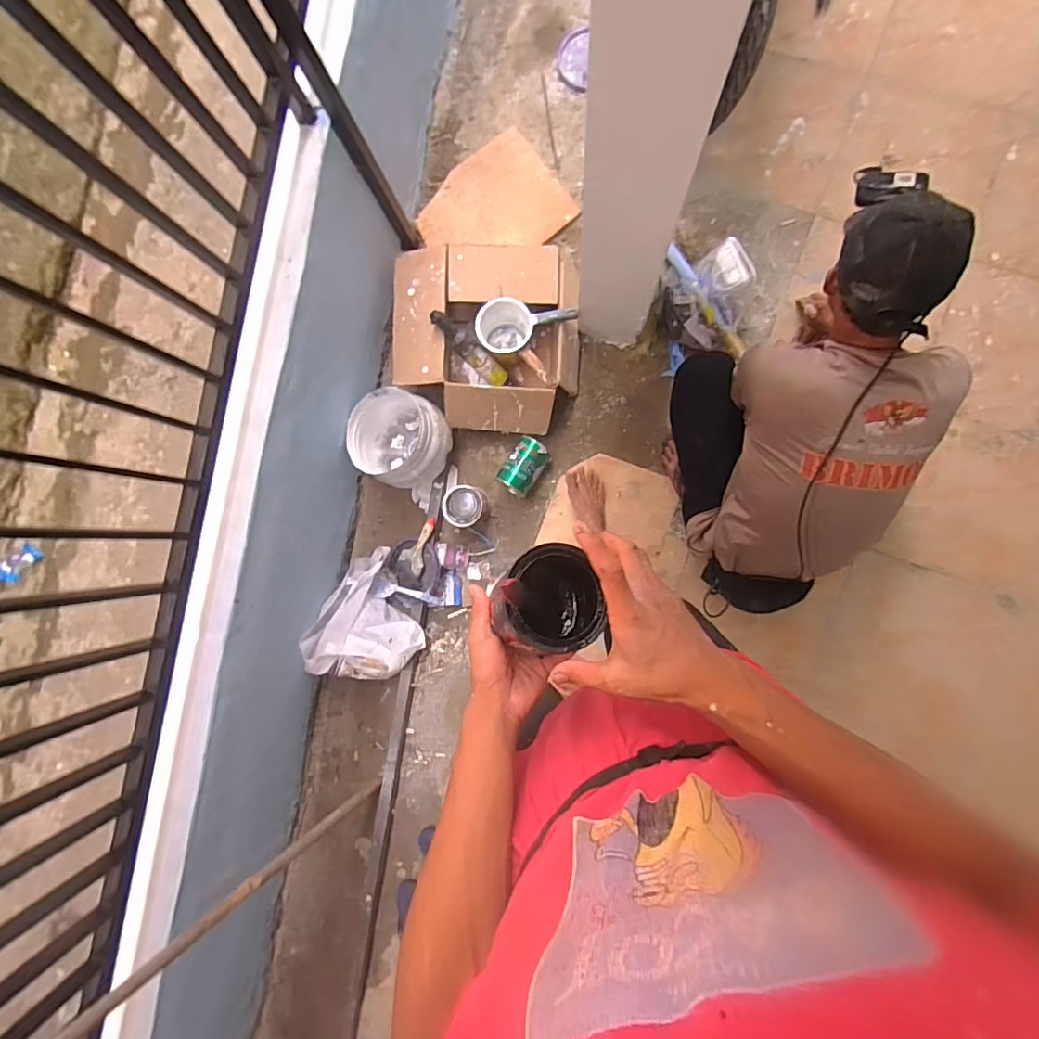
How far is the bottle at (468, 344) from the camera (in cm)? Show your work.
Endpoints: (437, 310), (500, 386)
Real span ≈ 25.0 cm
Span in pixels = √((500 − 437)² + (386 − 310)²) = 99 px
Focal length ≈ 520 px
Distance = focal length × real span / span in pixels = 520 × 25.0 / 99 = 131.3 cm
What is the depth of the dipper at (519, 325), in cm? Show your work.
Endpoints: (485, 303), (576, 319)
Real span ≈ 24.3 cm
Span in pixels = √((576 − 485)² + (319 − 303)²) = 92 px
Distance = focal length × real span / span in pixels = 520 × 24.3 / 92 = 137.3 cm
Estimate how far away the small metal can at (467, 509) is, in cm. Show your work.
Endpoints: (441, 506), (488, 506)
Real span ≈ 12.7 cm
Span in pixels = 488 − 441 = 47 px
Distance = focal length × real span / span in pixels = 520 × 12.7 / 47 = 140.5 cm
